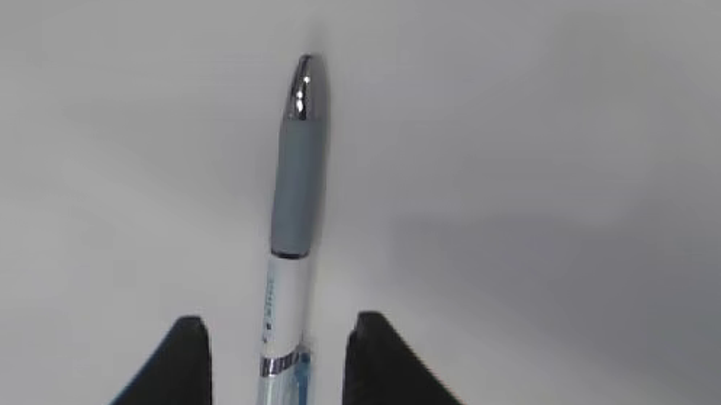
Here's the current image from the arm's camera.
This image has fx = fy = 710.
Q1. Move the jaws to point at the pen at x=280, y=395: how far each way? (in centimetres)
A1. 0.4 cm right; 7.3 cm down.

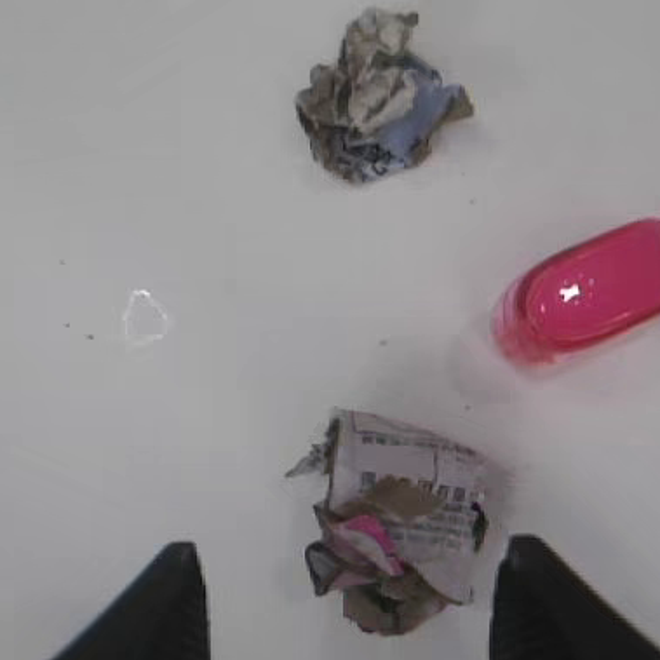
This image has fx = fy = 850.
Q2. Move the jaws to point at the paper at x=373, y=108: how far each way? (in centimetres)
A2. 0.8 cm right; 5.2 cm up.

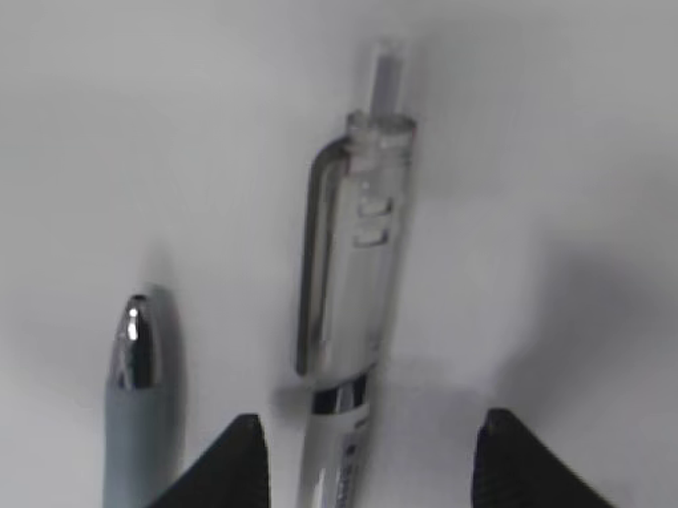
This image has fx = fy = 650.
Q3. Move the jaws to point at the grey grip at x=140, y=455: how far each way? (in centimetres)
A3. 4.2 cm left; 0.5 cm down.

